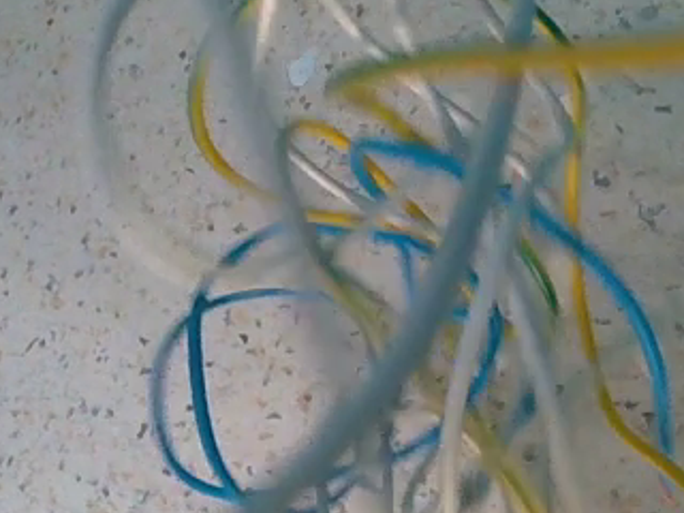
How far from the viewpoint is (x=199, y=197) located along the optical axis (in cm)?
21.5

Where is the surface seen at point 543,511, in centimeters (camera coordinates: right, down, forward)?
(3.7, 4.7, 15.0)

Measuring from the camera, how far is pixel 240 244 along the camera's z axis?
204mm

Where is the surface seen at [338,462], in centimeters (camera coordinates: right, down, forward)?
(0.0, 4.3, 17.6)

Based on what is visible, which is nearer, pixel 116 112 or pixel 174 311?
pixel 174 311

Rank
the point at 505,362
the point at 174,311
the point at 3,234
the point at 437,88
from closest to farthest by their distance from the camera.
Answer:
the point at 505,362 → the point at 437,88 → the point at 174,311 → the point at 3,234

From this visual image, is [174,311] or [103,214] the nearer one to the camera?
[174,311]

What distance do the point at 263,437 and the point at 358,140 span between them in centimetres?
7.0

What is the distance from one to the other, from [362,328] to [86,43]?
0.129 metres

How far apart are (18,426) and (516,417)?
140 millimetres

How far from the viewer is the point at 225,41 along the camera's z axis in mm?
222

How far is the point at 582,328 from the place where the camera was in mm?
154

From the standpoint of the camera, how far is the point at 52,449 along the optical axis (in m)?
0.222

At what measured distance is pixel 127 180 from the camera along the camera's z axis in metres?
0.230

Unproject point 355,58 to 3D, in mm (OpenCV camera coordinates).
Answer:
(4, -46, 199)

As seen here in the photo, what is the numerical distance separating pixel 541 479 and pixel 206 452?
7.9cm

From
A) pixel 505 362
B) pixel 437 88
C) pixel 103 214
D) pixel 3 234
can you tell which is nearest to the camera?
pixel 505 362

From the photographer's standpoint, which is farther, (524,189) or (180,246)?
(180,246)

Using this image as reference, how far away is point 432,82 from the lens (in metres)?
0.185

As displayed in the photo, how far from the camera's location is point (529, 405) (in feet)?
0.513

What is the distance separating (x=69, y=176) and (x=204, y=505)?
10.2 cm

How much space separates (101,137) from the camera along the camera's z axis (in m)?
0.239

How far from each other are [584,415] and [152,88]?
0.477 feet
